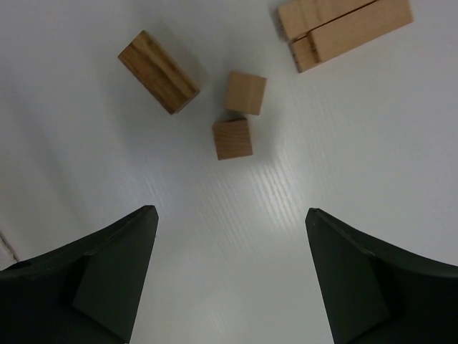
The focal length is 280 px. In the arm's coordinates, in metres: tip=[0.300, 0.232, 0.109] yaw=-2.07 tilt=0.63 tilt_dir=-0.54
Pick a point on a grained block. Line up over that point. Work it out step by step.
Grained block: pixel (144, 56)
Spot straight below the gripper: (225, 170)
Offset right in the picture ≈ -0.061 m
Offset up in the picture ≈ 0.095 m
Picture right, in the arm's axes = (cos(yaw), sin(yaw)) = (cos(-2.07), sin(-2.07)) = (-0.479, -0.878)
Picture up, in the arm's axes = (-sin(yaw), cos(yaw)) = (0.878, -0.479)
Move = offset right × picture right + offset up × picture up = -0.061 × (-0.479, -0.878) + 0.095 × (0.878, -0.479) = (0.113, 0.008) m
Target = tip + move = (0.300, 0.232) + (0.113, 0.008) = (0.413, 0.240) m
Length of the move = √(0.113² + 0.008²) = 0.113 m
Lined up before the move (within 0.02 m)? 0.113 ≥ 0.02, so no
